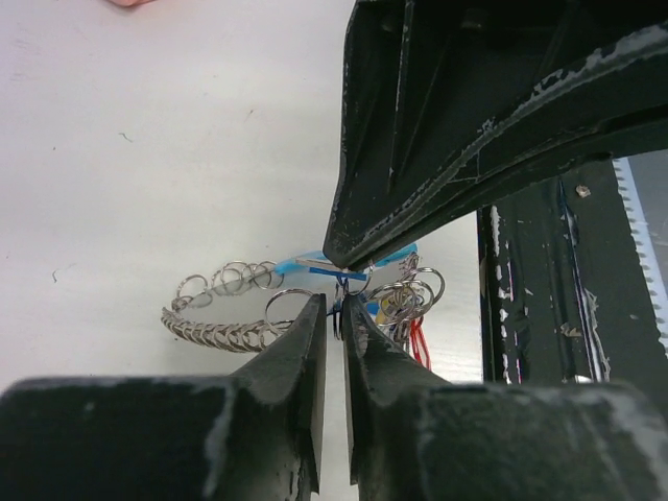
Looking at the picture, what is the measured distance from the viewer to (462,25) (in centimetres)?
9.8

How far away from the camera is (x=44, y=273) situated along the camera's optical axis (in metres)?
0.289

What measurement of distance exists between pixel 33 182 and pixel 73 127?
0.062 m

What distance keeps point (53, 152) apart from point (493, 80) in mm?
375

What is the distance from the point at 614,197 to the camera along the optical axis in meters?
0.339

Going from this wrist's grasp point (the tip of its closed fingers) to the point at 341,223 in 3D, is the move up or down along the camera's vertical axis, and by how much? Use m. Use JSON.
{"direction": "up", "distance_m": 0.028}

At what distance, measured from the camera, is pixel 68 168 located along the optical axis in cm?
33.4

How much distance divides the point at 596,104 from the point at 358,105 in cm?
6.7

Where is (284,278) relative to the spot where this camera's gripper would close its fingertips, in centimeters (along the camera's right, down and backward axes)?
(-3.8, 0.1, -14.6)

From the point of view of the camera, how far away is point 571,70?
0.067 meters

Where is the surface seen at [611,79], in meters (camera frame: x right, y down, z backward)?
(0.044, -0.028, -0.065)

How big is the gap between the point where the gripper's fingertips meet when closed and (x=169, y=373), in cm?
16.5

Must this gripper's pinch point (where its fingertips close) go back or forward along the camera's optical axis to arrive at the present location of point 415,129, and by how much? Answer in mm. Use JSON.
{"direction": "back", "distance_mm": 39}

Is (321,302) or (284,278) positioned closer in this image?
(321,302)

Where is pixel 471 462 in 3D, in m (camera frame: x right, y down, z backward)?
(0.010, 0.016, -0.030)

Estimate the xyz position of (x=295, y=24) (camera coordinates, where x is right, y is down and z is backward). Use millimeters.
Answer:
(-48, -245, -440)

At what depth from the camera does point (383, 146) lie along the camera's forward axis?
120 mm

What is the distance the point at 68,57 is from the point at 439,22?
1.441 ft

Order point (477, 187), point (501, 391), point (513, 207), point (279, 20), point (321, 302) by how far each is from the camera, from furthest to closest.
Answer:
point (279, 20) > point (513, 207) > point (321, 302) > point (477, 187) > point (501, 391)

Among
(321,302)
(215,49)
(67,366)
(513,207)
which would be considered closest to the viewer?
(321,302)

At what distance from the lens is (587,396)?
33 mm

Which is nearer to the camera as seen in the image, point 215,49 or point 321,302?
point 321,302

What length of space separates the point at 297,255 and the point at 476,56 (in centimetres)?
22.3

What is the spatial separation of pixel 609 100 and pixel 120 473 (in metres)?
0.087

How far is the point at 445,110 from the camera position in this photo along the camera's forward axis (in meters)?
0.103

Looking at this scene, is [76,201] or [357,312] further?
[76,201]

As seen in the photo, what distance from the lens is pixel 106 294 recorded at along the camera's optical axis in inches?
11.14
